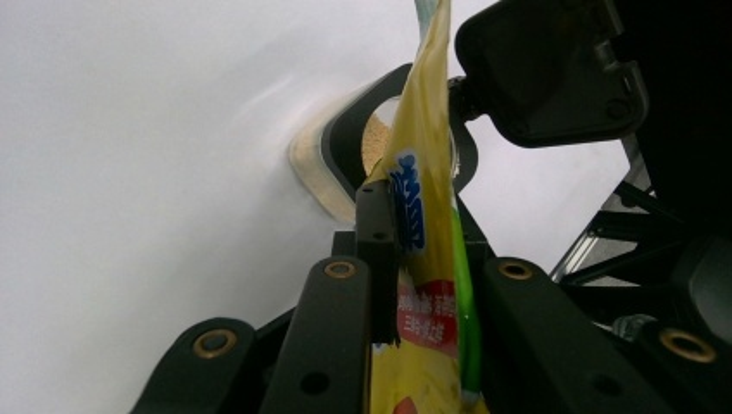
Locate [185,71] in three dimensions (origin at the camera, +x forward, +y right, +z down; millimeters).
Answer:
(216, -105, -79)

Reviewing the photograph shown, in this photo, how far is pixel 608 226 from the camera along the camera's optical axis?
1.40 meters

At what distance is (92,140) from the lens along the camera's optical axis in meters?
0.20

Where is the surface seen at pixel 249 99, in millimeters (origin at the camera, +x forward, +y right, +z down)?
(233, -73, -67)

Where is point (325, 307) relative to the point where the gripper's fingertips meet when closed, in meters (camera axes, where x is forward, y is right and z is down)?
(-0.046, -0.017, 0.016)

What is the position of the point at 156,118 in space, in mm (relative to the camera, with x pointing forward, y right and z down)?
(212, -119, -51)

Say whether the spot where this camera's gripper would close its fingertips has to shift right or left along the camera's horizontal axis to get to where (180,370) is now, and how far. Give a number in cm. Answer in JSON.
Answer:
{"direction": "left", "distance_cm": 3.7}

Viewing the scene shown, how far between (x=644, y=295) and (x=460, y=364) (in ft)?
1.33

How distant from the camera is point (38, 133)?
0.620 feet

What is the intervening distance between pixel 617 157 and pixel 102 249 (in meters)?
0.46

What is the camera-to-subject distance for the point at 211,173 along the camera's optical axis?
226 millimetres

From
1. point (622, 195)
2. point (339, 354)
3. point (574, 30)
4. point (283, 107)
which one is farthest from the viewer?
point (622, 195)

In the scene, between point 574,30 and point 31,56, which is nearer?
point 574,30

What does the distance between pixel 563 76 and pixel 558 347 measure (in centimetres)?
13.8

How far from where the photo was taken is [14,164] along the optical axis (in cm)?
18.6

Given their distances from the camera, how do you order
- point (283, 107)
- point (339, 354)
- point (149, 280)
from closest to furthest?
point (339, 354) → point (149, 280) → point (283, 107)

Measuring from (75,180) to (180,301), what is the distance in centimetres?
8.7

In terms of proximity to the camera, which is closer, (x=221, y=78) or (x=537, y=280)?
(x=537, y=280)

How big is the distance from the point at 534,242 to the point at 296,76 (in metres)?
0.26

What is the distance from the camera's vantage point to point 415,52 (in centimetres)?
28.3

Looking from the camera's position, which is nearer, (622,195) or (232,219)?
(232,219)

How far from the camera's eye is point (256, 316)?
9.60 inches

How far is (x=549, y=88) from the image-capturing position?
16.5 cm

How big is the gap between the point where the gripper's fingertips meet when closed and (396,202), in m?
0.01

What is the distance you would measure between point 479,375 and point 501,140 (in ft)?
0.94

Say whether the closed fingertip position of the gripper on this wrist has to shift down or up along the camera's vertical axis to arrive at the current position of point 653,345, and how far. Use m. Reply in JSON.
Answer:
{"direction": "down", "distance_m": 0.020}

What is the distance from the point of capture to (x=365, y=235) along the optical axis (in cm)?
8.6
